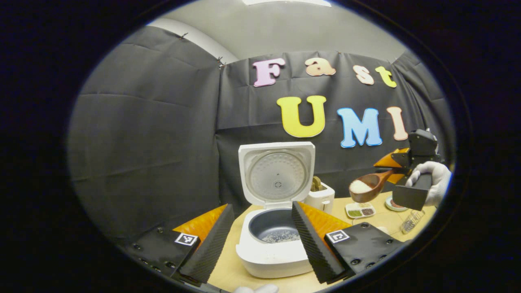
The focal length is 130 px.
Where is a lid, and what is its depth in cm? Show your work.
Position in the image: (275, 163)
Edges: (240, 177), (313, 172)
Span in pixels = √((313 − 240)² + (177 − 172)²) = 73 px
True span ≈ 26.0 cm
Distance from the camera = focal length × true span / span in pixels = 130 × 26.0 / 73 = 46.3 cm
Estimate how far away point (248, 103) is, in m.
1.013
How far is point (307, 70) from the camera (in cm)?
87.4
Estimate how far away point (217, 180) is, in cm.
99.8
